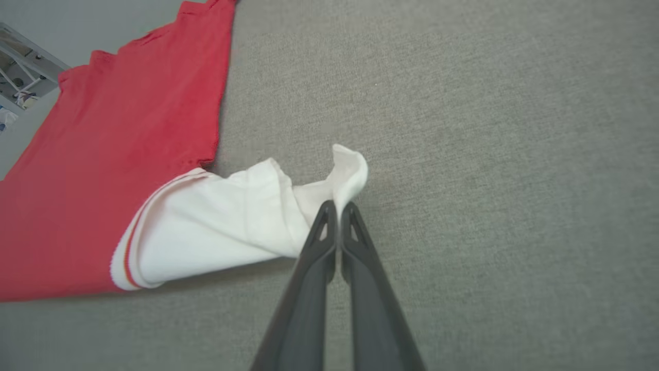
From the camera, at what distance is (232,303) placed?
0.158 m

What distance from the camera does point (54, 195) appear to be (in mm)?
250

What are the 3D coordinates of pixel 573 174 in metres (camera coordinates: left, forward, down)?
(-0.126, 0.126, -0.004)

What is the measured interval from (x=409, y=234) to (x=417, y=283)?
2.5 cm

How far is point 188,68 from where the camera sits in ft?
0.820

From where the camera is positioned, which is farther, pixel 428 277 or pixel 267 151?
pixel 267 151

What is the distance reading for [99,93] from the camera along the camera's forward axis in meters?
0.305

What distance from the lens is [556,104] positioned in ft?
0.458

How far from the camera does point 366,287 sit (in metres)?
0.067

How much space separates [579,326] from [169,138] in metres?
0.295

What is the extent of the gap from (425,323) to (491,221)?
6.2 cm

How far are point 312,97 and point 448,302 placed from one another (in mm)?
158

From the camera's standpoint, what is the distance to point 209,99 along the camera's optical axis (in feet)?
0.732

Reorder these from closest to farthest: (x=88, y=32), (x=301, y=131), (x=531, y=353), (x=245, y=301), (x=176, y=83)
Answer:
(x=531, y=353) < (x=245, y=301) < (x=301, y=131) < (x=176, y=83) < (x=88, y=32)

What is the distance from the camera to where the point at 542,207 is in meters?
0.126

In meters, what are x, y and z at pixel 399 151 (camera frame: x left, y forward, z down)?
(-0.043, 0.157, -0.020)

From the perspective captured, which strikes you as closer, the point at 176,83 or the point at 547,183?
the point at 547,183

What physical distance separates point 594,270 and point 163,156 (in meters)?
0.292

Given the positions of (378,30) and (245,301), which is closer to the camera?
(245,301)

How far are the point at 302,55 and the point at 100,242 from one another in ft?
0.740

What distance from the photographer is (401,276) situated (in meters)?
0.135

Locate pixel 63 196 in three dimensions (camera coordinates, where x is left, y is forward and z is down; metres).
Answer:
(0.266, 0.243, 0.013)

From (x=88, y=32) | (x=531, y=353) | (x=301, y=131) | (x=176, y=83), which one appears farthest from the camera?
(x=88, y=32)
